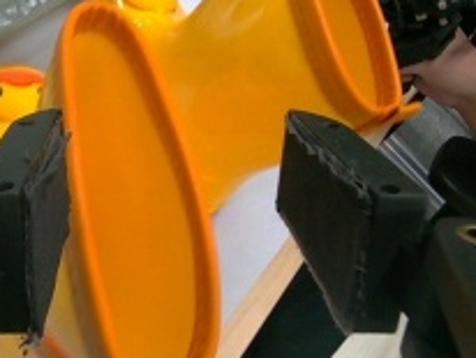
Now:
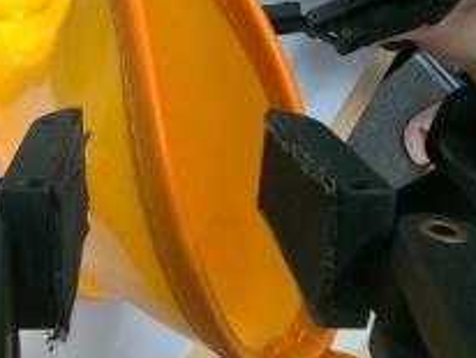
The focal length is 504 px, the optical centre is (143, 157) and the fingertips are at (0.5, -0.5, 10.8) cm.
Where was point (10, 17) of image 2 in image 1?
[153, 9]
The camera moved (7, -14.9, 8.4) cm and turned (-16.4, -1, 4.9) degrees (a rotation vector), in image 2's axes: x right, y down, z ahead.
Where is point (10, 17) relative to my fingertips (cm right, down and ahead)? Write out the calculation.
In image 1: (153, 9)
Lens distortion: small
Corrected for the turn = (153, 9) rotated by (16.4, 1, -4.9) degrees = (143, -168)
Shift in y = -168 - 17 = -185 px
Pixels from centre = -168 - 157 = -325 px
Depth = (focal length * move down - pixels from centre * move ahead) / shift = (504 * (-14.9) - (-325) * 8.4) / (-185) = (-7509.6 - (-2730)) / (-185) = -4779.6 / (-185) = 25.8 cm
Right of the camera = (x - centre x) * depth / focal length = (10 - 143) * 25.8 / 504 = -6.8 cm
Down from the camera = (y - centre y) * depth / focal length = (17 - 157) * 25.8 / 504 = -7.2 cm
From the fingertips = (right, down, depth) - fingertips = (-6.8, -7.2, 25.8) - (0.5, -0.5, 10.8) = (-7.3, -6.7, 15.0) cm
Between the fingers? no
